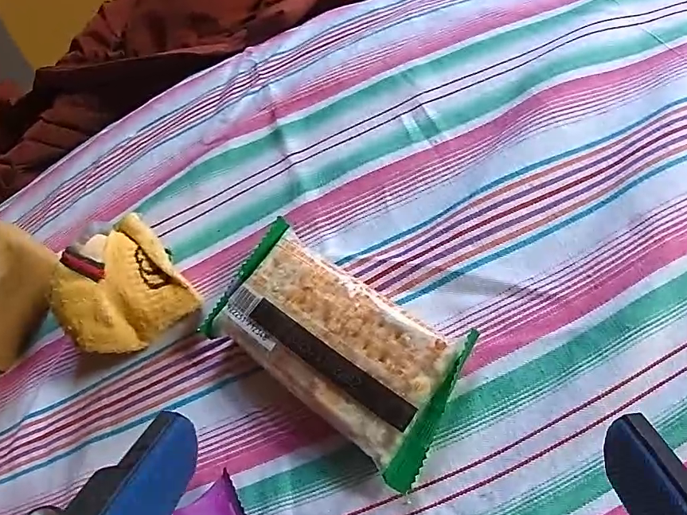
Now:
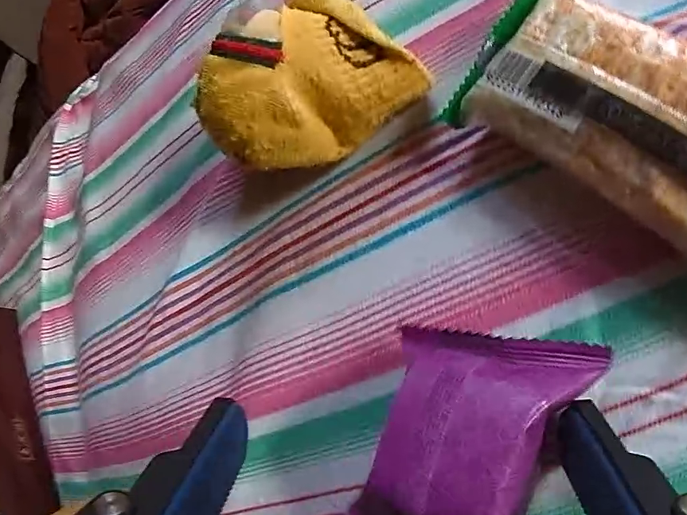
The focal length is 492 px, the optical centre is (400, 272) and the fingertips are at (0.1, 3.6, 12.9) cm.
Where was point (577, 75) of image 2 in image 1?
[280, 310]
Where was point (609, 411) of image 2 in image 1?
out of view
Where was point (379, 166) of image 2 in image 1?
[165, 358]
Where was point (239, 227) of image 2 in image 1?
[75, 386]
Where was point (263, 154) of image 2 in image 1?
[88, 342]
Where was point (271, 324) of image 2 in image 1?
[93, 460]
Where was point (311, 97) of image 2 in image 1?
[120, 306]
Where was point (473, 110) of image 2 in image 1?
[220, 327]
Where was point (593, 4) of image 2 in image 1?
[314, 248]
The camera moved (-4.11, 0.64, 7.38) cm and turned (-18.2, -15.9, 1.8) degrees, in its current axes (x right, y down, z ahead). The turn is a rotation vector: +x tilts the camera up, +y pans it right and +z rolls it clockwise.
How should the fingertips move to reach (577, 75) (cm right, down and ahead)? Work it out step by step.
In image 1: (280, 310)
Lens distortion: too large to triangulate
Estimated depth ≈ 11.6 cm
Right of the camera ≈ 4.7 cm
Down from the camera ≈ -5.2 cm
Offset = (right, down, depth) - fingertips = (4.7, -5.2, 11.6) - (0.1, 3.6, 12.9) = (4.6, -8.8, -1.3) cm
Between the fingers? no
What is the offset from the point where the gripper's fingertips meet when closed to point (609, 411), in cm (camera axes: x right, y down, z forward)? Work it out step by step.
In image 1: out of view, so can't triangulate
Estimated depth ≈ 11.5 cm
Right of the camera ≈ 5.4 cm
Down from the camera ≈ 3.6 cm
Offset = (right, down, depth) - fingertips = (5.4, 3.6, 11.5) - (0.1, 3.6, 12.9) = (5.3, 0.0, -1.4) cm
Between the fingers? no
